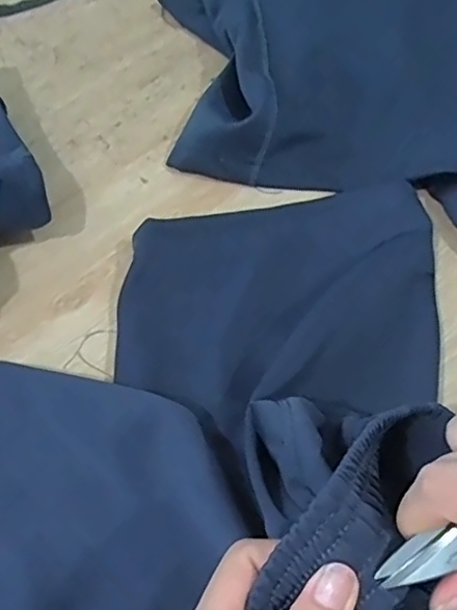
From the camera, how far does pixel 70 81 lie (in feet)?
1.702

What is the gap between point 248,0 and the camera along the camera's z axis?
1.639 ft

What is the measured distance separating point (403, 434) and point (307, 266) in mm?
143

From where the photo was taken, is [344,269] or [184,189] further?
[184,189]

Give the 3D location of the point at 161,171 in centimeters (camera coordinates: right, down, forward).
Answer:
(-5.2, -10.2, 46.7)

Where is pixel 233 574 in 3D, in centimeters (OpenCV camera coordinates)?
(0.2, 9.7, 20.6)

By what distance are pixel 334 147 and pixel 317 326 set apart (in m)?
0.151

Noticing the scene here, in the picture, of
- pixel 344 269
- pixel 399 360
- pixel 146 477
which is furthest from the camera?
pixel 344 269

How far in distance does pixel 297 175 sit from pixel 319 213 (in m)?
0.043

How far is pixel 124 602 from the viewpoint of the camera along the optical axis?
0.300 m

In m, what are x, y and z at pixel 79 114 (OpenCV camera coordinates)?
(-0.123, -0.155, 0.499)

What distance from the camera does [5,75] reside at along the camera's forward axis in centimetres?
52.2

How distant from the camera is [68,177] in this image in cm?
46.6

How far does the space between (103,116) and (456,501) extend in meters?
0.414

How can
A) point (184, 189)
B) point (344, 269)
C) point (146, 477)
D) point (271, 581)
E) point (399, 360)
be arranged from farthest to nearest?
1. point (184, 189)
2. point (344, 269)
3. point (399, 360)
4. point (146, 477)
5. point (271, 581)

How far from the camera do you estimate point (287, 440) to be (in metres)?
0.261

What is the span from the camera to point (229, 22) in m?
0.502

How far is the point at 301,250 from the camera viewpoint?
41.7cm

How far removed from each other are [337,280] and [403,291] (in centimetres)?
4.3

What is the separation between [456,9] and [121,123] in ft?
0.866

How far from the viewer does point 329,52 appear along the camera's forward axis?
470mm

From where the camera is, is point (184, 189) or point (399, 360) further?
point (184, 189)

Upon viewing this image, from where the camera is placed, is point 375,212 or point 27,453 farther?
point 375,212
